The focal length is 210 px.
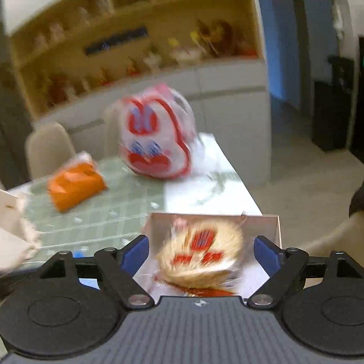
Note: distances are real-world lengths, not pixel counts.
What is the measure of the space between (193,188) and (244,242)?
19.6 centimetres

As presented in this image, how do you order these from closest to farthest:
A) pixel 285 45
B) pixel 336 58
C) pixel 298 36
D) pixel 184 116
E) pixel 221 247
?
pixel 221 247 → pixel 184 116 → pixel 336 58 → pixel 298 36 → pixel 285 45

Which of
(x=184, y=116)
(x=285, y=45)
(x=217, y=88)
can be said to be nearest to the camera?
(x=184, y=116)

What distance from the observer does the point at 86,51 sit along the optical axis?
1.226m

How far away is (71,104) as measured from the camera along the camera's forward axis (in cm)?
121.3

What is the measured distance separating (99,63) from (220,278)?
5.261 ft

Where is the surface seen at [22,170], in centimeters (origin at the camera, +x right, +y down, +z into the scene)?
(-146.1, -11.9, 148.6)

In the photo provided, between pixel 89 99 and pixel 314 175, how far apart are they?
183.7cm

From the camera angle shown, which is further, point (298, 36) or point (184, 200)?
point (298, 36)

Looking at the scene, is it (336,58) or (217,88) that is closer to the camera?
(217,88)

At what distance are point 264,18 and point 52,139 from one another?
3.028 metres

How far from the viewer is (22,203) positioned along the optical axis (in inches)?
24.05

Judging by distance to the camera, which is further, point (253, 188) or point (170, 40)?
point (253, 188)

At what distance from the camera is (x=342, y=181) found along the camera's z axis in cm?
138.8

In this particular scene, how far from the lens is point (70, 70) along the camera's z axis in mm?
1286

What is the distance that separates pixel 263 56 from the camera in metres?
1.024

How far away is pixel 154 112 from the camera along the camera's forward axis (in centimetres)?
42.4

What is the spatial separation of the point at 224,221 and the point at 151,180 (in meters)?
0.284

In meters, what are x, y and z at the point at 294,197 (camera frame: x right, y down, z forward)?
(0.840, 0.117, 1.398)

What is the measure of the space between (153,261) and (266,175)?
55.10 inches

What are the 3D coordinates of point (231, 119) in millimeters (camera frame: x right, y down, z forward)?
(314, -402, 1277)

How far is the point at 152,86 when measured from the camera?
1171 millimetres

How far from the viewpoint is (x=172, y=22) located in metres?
1.134
